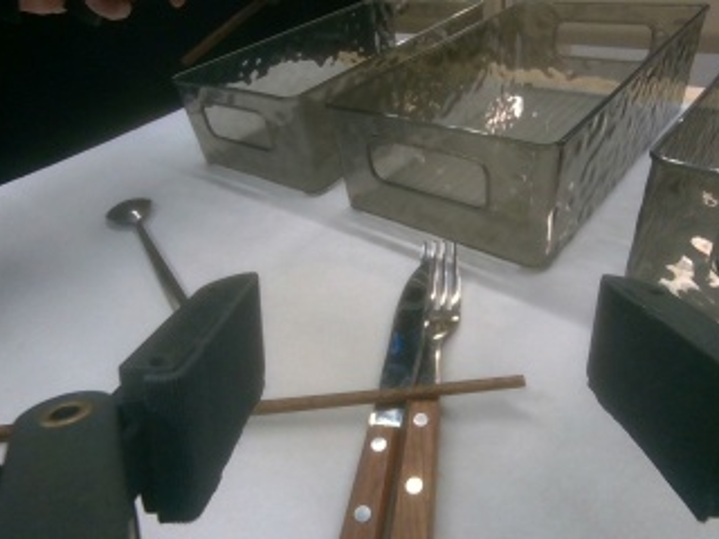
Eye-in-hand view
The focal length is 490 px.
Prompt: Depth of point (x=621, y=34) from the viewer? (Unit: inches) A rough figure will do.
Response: Approx. 16 in.

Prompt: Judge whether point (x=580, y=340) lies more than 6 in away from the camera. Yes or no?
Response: Yes.

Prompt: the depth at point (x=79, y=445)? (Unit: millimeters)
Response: Approx. 57 mm.

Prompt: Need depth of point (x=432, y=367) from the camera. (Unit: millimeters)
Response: Approx. 220 mm.

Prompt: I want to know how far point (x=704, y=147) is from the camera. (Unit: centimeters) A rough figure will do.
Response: Approx. 27 cm.

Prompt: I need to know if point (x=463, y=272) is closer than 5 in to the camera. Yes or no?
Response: No.

